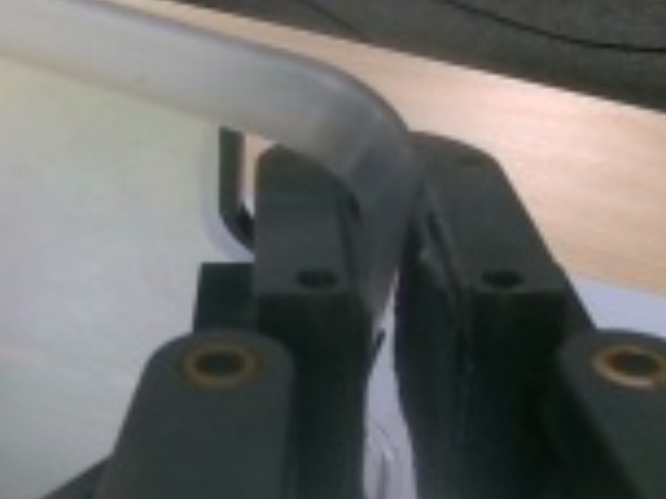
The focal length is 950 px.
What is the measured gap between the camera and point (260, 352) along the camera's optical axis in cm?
7.2

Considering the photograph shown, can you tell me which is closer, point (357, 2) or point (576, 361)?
point (576, 361)

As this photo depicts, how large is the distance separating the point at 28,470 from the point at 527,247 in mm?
128

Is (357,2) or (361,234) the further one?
(357,2)

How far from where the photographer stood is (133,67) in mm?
77

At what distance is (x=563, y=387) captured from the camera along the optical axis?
0.073m

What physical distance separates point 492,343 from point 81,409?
0.098 meters

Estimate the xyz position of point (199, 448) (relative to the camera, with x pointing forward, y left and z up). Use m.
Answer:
(0.063, 0.009, -0.013)

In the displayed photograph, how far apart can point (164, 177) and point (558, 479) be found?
45 mm

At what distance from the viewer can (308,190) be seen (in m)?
0.089

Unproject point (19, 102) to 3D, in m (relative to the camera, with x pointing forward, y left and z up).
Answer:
(0.088, 0.030, 0.014)

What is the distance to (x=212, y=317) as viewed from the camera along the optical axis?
0.083 metres

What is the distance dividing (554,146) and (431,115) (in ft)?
0.141

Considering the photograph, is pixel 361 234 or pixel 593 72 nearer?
pixel 361 234

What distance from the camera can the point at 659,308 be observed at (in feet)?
0.864

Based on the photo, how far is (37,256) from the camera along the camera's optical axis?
112mm

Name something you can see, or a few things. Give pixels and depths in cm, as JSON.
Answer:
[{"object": "case", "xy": [81, 225], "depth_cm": 10.2}]

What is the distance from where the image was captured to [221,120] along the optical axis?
7.9 cm
